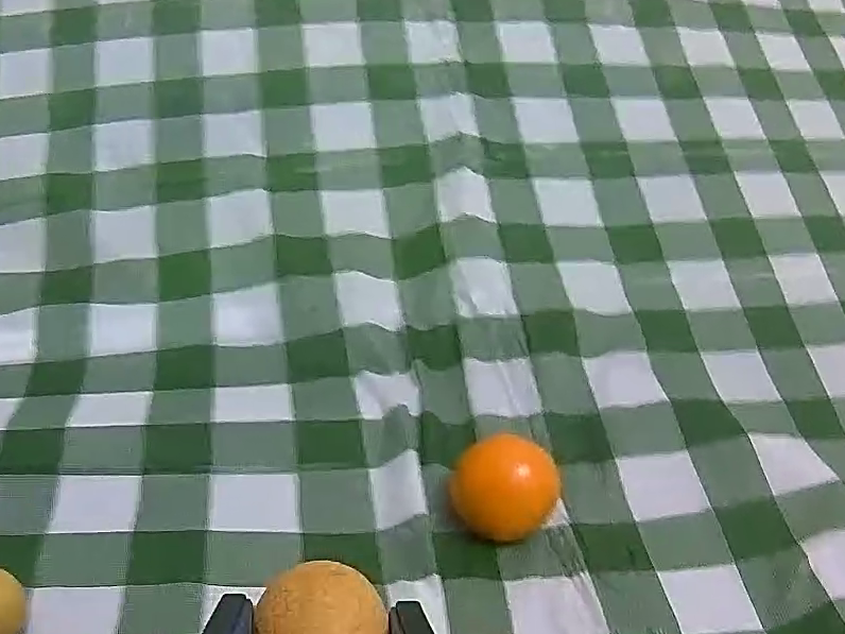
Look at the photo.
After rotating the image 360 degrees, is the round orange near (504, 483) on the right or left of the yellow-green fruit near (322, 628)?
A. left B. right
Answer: B
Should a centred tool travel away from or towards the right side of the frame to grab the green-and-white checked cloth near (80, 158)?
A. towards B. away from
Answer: B
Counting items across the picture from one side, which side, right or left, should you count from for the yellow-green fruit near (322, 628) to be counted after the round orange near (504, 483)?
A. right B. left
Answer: A
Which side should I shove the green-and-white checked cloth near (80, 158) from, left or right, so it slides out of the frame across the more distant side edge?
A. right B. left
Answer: B
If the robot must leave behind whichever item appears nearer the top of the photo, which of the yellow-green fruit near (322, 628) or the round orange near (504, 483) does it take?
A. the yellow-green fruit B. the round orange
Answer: A
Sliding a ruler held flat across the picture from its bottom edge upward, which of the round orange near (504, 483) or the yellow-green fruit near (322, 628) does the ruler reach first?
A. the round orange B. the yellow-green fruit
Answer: B
